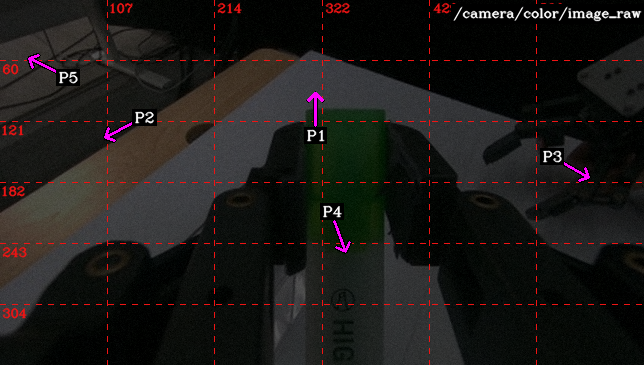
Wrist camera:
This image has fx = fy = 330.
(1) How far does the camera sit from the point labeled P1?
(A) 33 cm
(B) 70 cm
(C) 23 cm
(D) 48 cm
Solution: (D) 48 cm
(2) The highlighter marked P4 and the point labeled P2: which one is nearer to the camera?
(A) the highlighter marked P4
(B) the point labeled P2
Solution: (A) the highlighter marked P4
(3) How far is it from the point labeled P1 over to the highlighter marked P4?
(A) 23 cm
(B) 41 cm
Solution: (B) 41 cm
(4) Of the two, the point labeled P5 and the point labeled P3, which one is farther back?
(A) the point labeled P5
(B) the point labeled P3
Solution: (A) the point labeled P5
